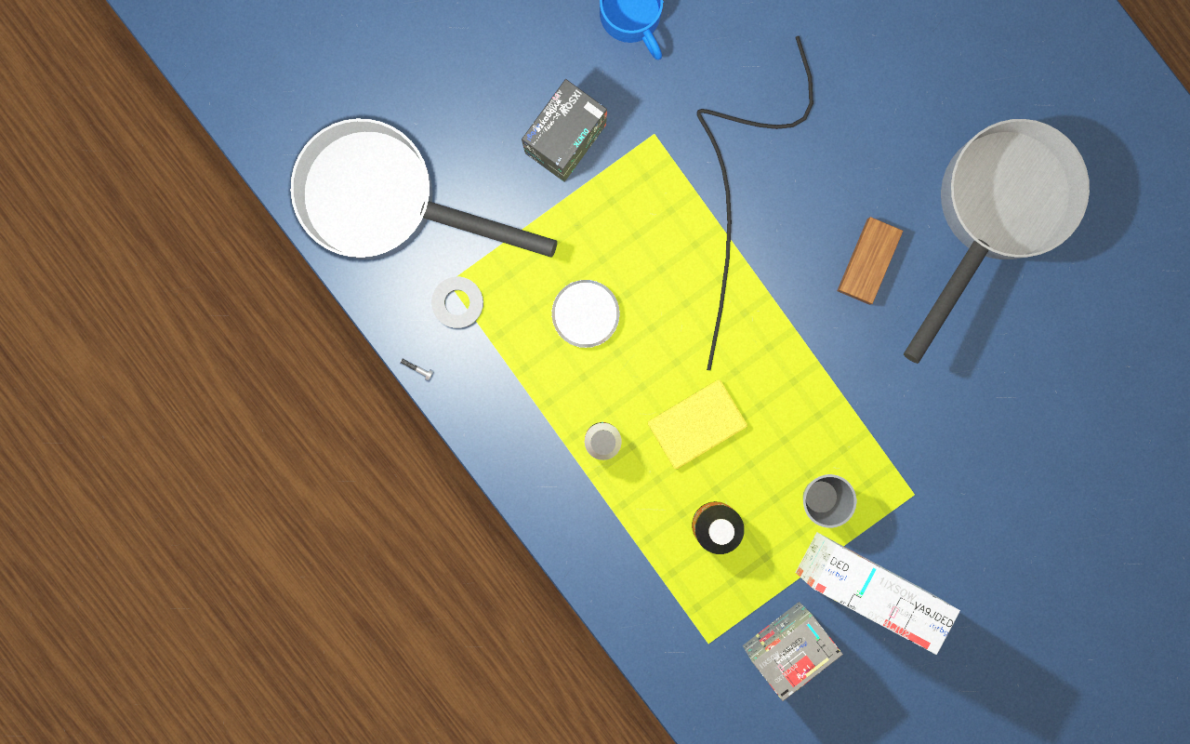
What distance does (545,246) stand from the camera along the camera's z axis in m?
2.678

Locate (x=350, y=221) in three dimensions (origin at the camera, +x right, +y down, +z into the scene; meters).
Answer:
(-0.309, -0.190, 2.798)

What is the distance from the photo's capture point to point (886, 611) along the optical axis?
2.567 metres

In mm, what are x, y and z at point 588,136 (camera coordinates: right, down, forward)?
(-7, -284, 2663)

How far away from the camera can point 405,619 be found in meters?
3.529

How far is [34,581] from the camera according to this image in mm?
3528

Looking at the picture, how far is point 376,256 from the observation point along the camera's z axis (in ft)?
8.958

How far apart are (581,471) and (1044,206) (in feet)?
2.219

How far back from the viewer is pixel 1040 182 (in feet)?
9.188

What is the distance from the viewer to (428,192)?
270.7cm

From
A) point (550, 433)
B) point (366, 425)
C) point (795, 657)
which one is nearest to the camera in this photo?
point (795, 657)

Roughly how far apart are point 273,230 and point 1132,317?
4.625 feet

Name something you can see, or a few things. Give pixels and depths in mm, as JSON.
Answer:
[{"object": "sponge", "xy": [696, 424], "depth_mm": 2774}, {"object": "box", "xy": [564, 130], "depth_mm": 2639}]

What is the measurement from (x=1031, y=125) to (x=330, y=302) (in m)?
1.269

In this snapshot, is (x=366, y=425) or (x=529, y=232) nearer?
(x=529, y=232)

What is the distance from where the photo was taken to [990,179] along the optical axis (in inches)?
110.25

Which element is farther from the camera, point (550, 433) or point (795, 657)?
point (550, 433)

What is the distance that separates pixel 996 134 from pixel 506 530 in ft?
3.687
